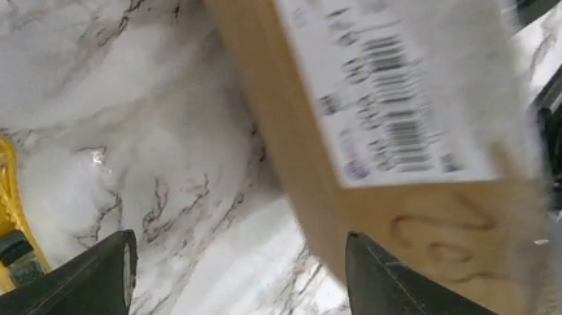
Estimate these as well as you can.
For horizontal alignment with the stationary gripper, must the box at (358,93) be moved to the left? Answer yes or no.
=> yes
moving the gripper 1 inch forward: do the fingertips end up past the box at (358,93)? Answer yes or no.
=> no
